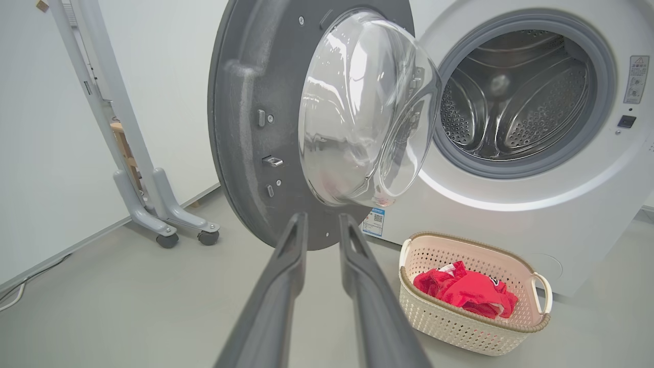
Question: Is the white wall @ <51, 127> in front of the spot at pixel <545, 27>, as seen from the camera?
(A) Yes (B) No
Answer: (B)

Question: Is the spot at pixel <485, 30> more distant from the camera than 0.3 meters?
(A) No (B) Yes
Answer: (B)

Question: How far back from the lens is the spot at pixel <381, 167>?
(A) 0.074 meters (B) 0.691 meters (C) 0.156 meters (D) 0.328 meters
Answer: (D)

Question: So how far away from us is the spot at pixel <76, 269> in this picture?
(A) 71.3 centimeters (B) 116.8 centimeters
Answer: (A)

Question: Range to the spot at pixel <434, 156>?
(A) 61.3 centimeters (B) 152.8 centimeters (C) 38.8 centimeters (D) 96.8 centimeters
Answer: (A)

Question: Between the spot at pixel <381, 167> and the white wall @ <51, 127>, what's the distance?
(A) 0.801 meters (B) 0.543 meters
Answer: (A)

